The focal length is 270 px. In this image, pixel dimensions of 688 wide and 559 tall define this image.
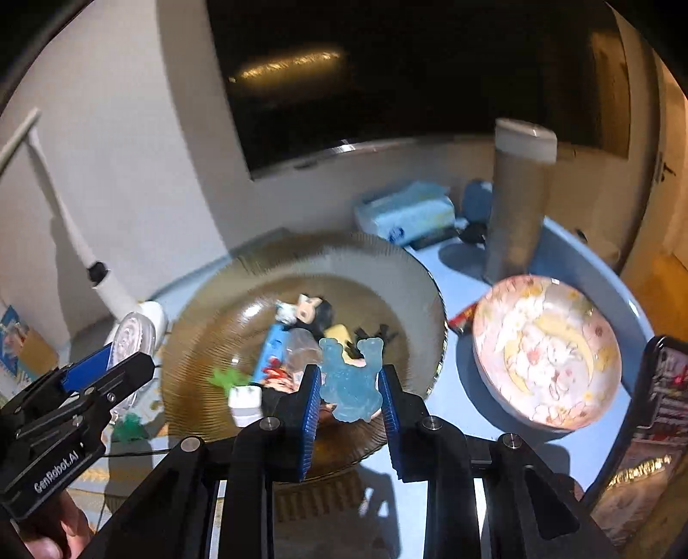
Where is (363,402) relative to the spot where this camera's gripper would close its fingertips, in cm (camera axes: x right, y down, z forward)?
(0.9, 1.7, 0.8)

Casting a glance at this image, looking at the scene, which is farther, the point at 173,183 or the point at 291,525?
the point at 173,183

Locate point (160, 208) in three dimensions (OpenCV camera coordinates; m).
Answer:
(-0.316, -0.161, 0.356)

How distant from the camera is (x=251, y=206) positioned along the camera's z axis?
0.402 meters

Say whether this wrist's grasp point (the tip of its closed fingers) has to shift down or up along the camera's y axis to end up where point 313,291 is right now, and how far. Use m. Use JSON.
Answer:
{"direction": "up", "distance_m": 0.050}

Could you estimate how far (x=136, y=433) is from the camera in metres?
0.227

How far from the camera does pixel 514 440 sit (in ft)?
0.204

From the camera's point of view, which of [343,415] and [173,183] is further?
[173,183]

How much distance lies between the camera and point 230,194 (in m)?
0.385

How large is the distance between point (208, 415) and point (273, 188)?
33.9 cm

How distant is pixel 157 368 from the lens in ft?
0.977

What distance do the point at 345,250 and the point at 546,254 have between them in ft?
0.862

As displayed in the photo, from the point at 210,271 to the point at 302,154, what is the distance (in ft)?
0.871

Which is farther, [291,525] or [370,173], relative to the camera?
[370,173]

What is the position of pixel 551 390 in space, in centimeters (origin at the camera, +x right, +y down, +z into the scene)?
(19.6, 8.4, 18.6)

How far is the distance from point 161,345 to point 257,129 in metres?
0.319

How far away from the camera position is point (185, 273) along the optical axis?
42.2cm

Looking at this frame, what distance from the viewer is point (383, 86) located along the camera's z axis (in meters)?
0.222

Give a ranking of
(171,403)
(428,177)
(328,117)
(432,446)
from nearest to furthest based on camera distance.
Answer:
1. (432,446)
2. (171,403)
3. (328,117)
4. (428,177)

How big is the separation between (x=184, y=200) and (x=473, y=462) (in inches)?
19.20

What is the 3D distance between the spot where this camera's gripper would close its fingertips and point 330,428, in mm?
99

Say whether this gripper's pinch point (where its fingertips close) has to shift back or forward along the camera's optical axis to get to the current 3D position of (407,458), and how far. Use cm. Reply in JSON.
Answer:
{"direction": "back", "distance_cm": 5.9}

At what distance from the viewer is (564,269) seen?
236 mm

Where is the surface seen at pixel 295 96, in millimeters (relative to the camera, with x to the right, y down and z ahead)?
(-51, -215, 213)

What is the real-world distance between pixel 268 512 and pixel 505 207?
30.3 cm

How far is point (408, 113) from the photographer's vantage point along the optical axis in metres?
0.250

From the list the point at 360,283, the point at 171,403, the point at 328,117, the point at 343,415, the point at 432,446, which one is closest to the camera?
the point at 432,446
